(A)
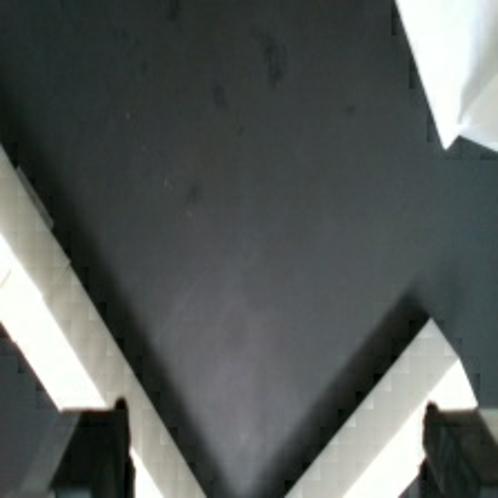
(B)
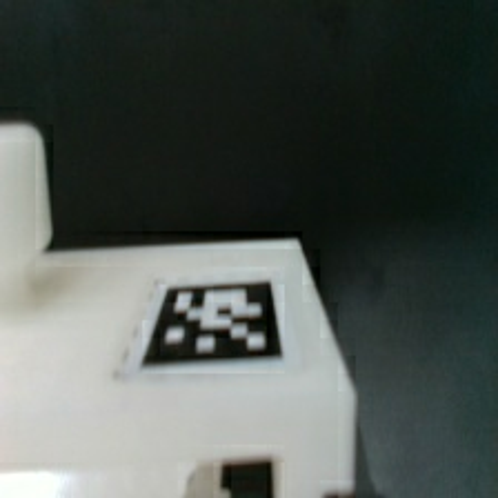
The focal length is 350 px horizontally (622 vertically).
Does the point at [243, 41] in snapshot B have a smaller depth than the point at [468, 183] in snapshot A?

Yes

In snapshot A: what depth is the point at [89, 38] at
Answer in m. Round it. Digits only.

0.18

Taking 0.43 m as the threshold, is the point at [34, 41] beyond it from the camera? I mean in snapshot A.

No

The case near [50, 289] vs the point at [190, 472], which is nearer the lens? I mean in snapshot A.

case near [50, 289]

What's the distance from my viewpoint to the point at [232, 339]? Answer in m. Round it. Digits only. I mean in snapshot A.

0.21

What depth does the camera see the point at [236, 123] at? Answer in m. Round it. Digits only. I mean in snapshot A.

0.19

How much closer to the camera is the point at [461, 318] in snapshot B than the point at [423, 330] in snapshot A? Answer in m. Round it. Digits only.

0.12

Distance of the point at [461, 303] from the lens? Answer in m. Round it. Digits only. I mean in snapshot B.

0.10

